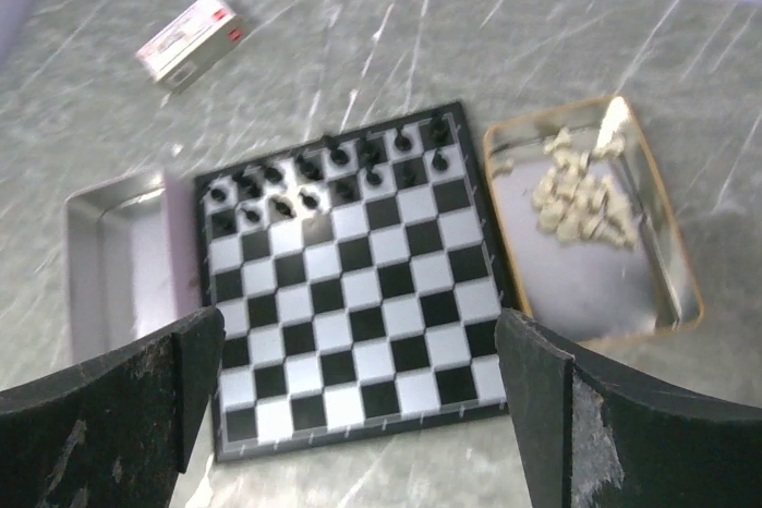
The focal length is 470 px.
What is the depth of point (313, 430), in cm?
39.5
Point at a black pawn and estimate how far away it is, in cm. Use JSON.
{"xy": [401, 141], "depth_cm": 43.9}
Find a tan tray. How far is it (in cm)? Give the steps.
Pixel: (611, 294)
Edges: (561, 107), (620, 343)
Apparent size = √((620 − 561)² + (343 − 107)²) = 243 px
True size ≈ 20.1 cm
Distance from the camera = focal length × true size ÷ apparent size = 470 × 20.1 ÷ 243 = 38.9 cm
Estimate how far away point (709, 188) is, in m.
0.389
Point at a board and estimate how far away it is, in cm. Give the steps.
Pixel: (357, 286)
Edges: (322, 139), (376, 435)
Apparent size = √((376 − 322)² + (435 − 139)²) = 301 px
True size ≈ 27.9 cm
Distance from the camera = focal length × true size ÷ apparent size = 470 × 27.9 ÷ 301 = 43.6 cm
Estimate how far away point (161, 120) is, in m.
0.541
